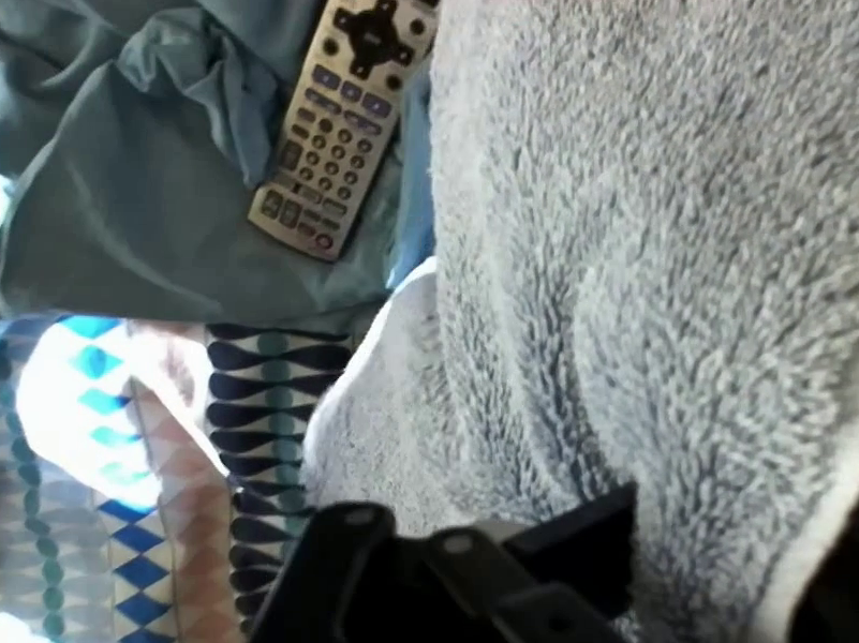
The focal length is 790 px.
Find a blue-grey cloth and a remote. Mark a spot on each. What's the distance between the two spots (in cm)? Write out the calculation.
Blue-grey cloth: pixel (128, 219), depth ≈ 40.5 cm
Remote: pixel (342, 133), depth ≈ 40.1 cm
Offset across the image ≈ 11.9 cm
Depth offset = 40.5 - 40.1 = 0.4 cm
Total distance = √(offset across the image² + depth offset²) = √(11.9² + 0.4²) = 11.9 cm
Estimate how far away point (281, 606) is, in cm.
10.4
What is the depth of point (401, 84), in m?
0.392
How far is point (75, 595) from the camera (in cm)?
55.6
